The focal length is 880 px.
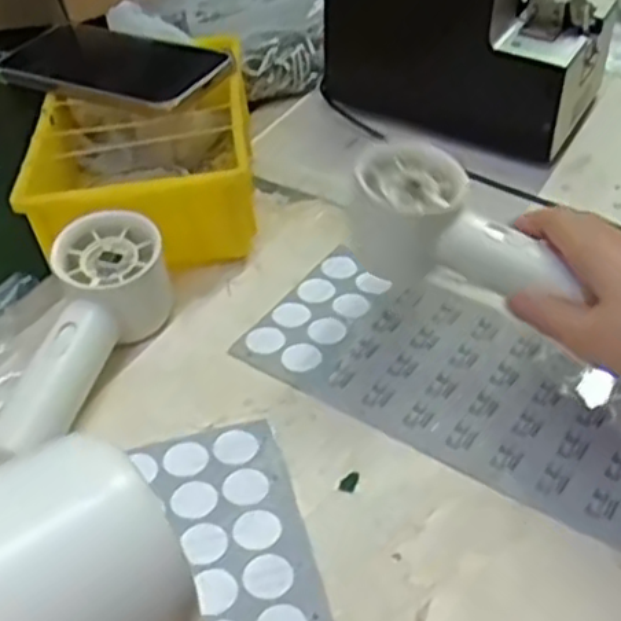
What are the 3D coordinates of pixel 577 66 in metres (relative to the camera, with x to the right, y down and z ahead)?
(0.181, -0.166, 0.586)

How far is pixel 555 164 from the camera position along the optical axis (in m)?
0.60

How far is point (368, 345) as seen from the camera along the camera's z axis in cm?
48.9

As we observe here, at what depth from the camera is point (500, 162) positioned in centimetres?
61.5

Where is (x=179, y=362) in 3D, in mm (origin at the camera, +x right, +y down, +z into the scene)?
(-71, 28, 487)

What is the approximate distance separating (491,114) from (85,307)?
1.012 feet

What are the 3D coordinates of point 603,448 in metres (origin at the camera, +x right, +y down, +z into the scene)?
(0.147, 0.069, 0.435)

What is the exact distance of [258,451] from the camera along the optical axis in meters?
0.44

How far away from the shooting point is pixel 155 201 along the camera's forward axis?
0.51 m

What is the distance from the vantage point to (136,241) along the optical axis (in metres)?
0.49

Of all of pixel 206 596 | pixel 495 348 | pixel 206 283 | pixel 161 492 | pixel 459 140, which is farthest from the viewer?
pixel 459 140

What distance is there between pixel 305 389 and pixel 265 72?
1.013ft

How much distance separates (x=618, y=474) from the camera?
0.42 m

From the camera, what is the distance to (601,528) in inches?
15.82

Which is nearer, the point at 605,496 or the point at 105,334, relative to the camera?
the point at 605,496

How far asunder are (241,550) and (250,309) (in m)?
0.16

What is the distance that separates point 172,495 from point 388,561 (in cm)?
10.7

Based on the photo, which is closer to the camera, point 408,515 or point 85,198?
point 408,515

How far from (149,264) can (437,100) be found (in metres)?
0.26

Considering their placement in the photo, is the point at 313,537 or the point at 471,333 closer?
the point at 313,537

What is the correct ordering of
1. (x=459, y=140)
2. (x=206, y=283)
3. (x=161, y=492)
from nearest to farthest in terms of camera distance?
(x=161, y=492)
(x=206, y=283)
(x=459, y=140)

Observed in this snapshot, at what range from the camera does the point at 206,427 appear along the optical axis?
1.477 ft

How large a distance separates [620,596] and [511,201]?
29.2 centimetres
